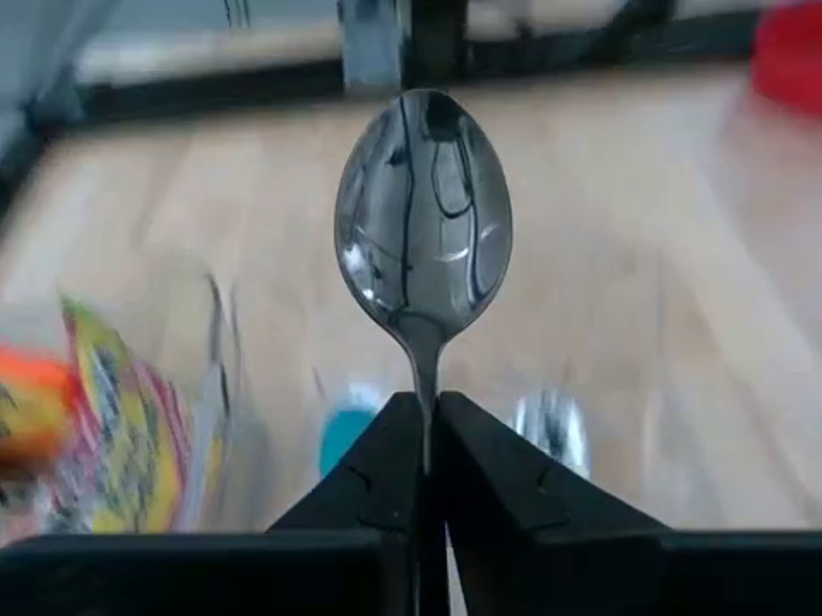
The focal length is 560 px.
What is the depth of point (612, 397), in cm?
30.3
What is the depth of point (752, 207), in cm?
38.0
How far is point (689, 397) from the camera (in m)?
0.298
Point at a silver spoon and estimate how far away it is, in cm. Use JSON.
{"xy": [422, 213], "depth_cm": 11.0}
